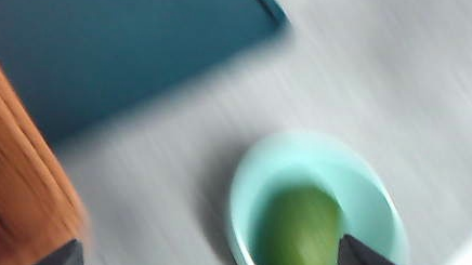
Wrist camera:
Input: fingers to the avocado @ [300, 237] how far
Use a full sentence.
Output: Right now, the avocado @ [300, 237] is 20.4 cm from the gripper tips.
